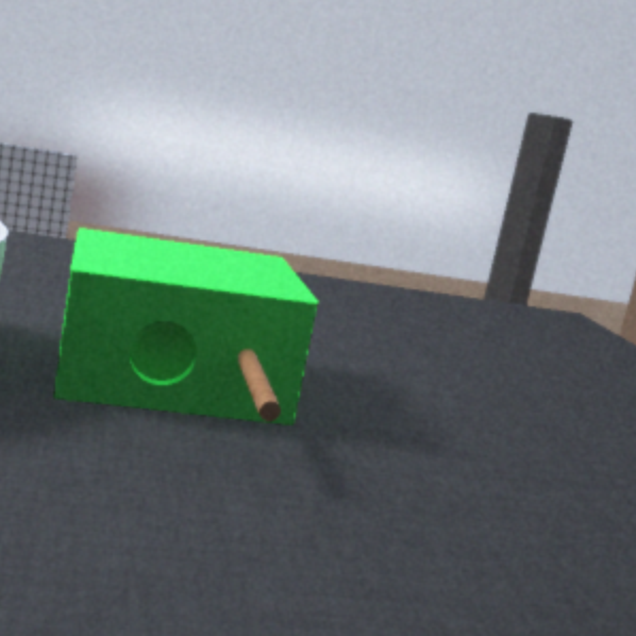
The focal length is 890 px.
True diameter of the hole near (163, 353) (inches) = 1.0
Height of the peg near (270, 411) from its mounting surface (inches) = 2.0
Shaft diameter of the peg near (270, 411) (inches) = 0.3
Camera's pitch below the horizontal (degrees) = 15
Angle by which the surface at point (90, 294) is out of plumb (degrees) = 0
